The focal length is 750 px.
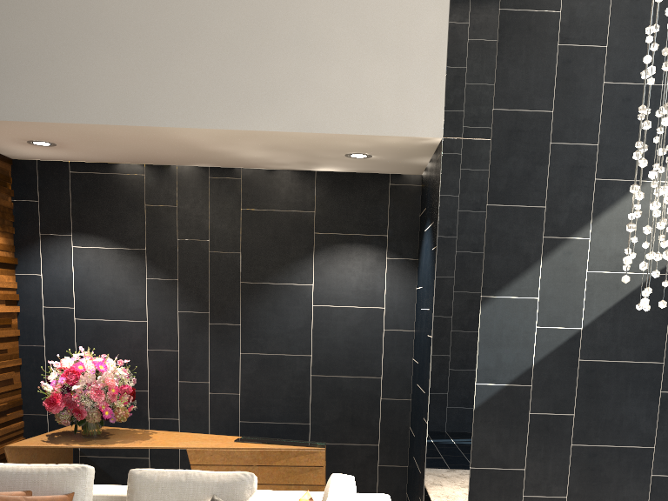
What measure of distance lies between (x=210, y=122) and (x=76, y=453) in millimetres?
3003

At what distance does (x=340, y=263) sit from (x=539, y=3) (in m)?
2.28

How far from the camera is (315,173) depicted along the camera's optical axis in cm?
621

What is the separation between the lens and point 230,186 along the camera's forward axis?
622 centimetres

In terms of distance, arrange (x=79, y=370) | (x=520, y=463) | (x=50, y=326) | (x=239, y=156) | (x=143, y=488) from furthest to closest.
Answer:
(x=50, y=326)
(x=239, y=156)
(x=79, y=370)
(x=520, y=463)
(x=143, y=488)

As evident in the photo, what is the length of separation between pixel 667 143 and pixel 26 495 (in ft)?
14.0

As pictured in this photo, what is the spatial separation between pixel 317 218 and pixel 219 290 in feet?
3.18

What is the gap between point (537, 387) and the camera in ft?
15.7

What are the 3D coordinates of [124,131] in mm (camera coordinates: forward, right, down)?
(5122, -1314, -712)

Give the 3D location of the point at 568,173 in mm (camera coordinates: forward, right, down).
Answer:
(4873, 1450, -460)

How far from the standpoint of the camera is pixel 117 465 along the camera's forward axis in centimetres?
607

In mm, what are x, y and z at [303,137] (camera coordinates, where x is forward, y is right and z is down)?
(5072, -185, -679)

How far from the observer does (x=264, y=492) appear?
4.16 meters

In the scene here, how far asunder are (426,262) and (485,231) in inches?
26.4

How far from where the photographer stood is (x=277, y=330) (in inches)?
241

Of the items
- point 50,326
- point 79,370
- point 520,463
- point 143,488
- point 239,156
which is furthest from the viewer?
point 50,326

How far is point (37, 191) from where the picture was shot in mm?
6242

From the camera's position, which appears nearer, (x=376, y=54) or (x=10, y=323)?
(x=376, y=54)

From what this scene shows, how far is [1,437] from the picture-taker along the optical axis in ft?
18.7

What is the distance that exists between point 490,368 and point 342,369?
1618mm

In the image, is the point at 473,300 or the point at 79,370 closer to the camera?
the point at 473,300

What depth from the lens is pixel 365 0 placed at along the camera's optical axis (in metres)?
4.97

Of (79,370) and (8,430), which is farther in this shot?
(8,430)
